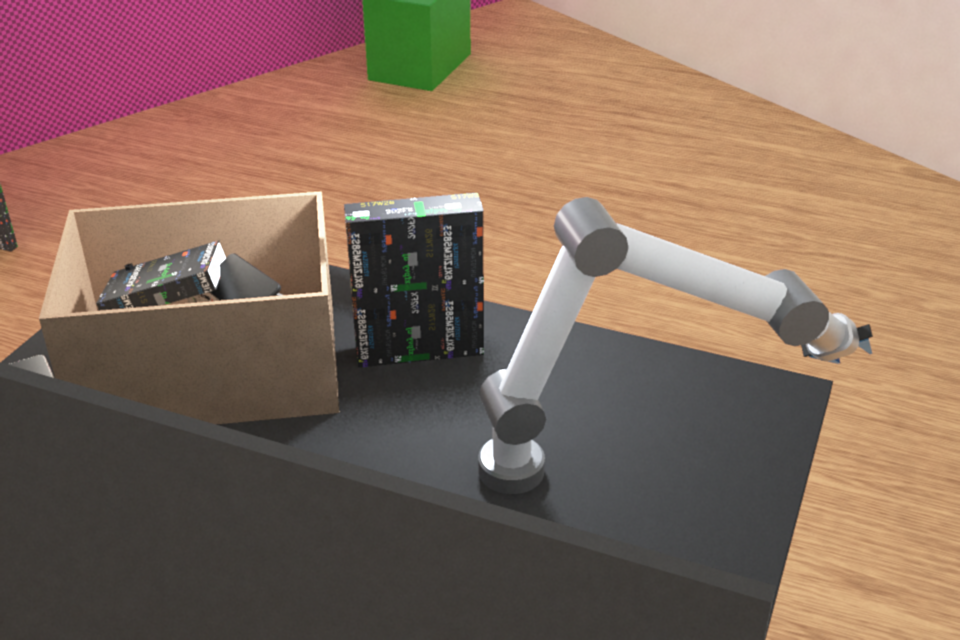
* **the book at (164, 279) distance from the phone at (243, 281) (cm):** 12
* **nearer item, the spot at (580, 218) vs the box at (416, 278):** spot at (580, 218)
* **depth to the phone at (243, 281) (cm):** 177
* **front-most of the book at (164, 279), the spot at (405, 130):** book at (164, 279)
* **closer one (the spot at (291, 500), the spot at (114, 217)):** spot at (291, 500)
